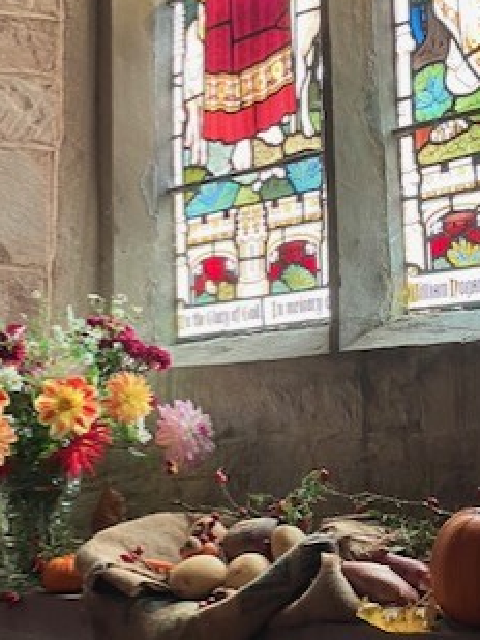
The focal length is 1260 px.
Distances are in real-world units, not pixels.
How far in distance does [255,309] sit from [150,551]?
81 centimetres

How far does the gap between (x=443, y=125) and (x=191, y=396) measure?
2.83 feet

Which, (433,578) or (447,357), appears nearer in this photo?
(433,578)

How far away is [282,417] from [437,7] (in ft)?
3.25

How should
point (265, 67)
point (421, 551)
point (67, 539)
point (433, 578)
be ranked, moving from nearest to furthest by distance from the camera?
point (433, 578)
point (421, 551)
point (67, 539)
point (265, 67)

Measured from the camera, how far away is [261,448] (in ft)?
9.39

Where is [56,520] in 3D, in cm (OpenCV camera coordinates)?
(-39, 43, 268)

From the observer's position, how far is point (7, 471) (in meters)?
2.56

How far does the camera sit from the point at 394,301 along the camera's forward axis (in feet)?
9.27

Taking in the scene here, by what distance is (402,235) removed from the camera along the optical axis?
2.85 meters

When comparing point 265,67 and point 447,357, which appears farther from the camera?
point 265,67

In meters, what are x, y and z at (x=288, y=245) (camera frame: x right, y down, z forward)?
(0.12, -0.18, 3.04)

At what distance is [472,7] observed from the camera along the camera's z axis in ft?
9.19

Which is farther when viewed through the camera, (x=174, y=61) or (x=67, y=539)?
(x=174, y=61)

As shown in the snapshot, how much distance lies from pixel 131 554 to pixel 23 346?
0.54m

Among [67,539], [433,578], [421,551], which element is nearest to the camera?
[433,578]

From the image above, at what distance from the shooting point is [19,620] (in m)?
2.46

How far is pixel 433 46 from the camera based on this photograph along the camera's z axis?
286 cm

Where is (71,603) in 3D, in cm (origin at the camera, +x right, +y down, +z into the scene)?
(-32, 53, 235)

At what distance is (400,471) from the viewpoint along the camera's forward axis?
261 centimetres

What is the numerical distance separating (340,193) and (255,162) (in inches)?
15.3

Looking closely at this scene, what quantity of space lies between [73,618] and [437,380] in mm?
860

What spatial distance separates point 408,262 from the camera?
2.83 meters
